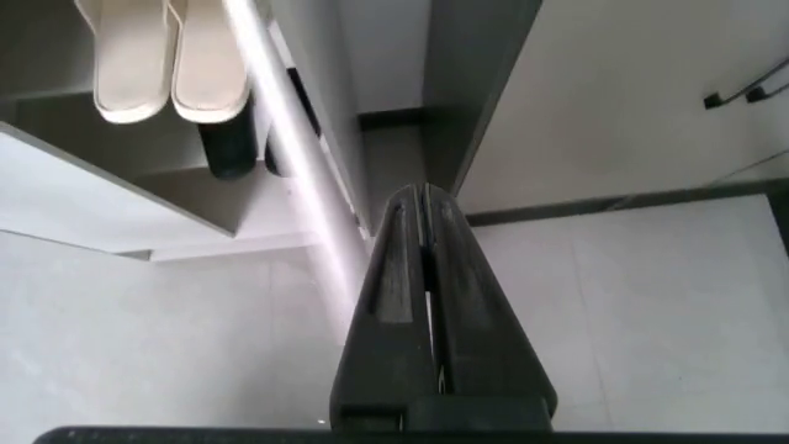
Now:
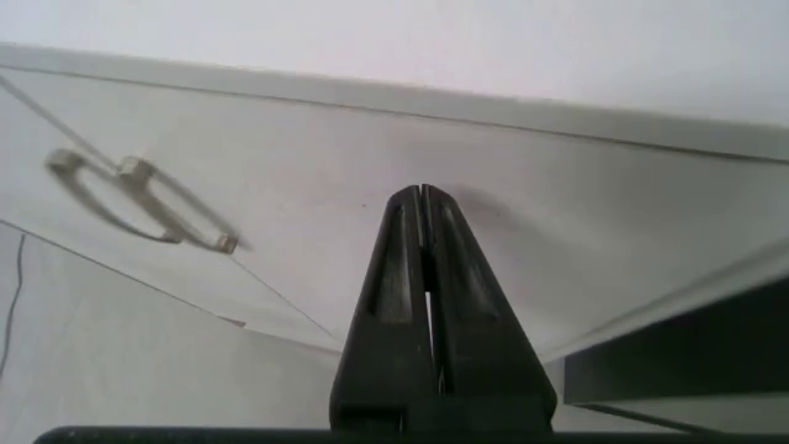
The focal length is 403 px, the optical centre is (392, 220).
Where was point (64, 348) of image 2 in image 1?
out of view
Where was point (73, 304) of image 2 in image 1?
out of view
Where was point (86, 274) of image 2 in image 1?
out of view
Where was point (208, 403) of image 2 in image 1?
[140, 333]
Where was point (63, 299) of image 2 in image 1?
out of view
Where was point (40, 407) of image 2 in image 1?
out of view
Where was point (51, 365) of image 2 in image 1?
out of view
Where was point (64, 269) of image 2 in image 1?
out of view
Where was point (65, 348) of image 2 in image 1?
out of view
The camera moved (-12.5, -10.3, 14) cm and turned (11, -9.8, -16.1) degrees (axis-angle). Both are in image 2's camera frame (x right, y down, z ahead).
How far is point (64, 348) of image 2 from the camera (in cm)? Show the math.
Match in image 1: out of view, so can't triangulate
Estimated depth: about 102.7 cm
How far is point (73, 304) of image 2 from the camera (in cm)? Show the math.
Match in image 1: out of view, so can't triangulate
Estimated depth: about 108.5 cm
